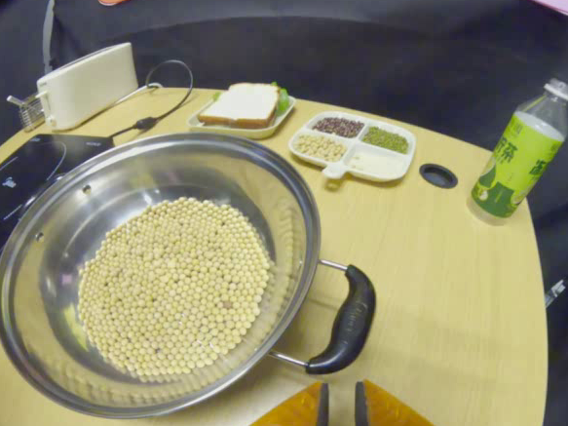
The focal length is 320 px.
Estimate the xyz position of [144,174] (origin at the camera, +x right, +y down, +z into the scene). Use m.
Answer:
(-0.144, -0.049, 0.301)

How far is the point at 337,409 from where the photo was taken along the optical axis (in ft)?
0.57

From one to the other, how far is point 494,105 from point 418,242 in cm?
45.0

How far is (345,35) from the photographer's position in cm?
53.5

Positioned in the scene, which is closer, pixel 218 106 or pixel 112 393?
pixel 112 393

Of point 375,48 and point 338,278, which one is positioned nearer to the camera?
point 338,278

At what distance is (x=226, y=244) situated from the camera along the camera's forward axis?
0.27 m

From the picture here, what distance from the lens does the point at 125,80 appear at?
61.4cm

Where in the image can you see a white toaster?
(88, 85)

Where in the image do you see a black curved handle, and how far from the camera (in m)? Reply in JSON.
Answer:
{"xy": [347, 318], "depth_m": 0.158}

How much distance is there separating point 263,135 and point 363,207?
0.661ft

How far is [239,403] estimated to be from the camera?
0.18m

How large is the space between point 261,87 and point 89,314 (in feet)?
1.54

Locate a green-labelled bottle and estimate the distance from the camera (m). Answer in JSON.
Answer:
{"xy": [517, 159], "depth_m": 0.247}

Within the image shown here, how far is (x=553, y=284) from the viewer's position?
65.2cm

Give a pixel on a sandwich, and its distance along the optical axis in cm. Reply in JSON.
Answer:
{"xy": [243, 106], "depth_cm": 46.2}

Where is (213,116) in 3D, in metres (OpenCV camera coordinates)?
(-0.107, -0.163, 0.440)

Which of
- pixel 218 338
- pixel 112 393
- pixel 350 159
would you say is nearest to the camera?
pixel 112 393

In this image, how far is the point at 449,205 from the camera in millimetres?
340

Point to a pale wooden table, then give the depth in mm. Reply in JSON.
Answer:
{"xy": [456, 298], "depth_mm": 240}

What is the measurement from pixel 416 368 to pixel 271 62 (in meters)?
0.69

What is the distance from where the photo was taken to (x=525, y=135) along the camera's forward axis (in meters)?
0.23
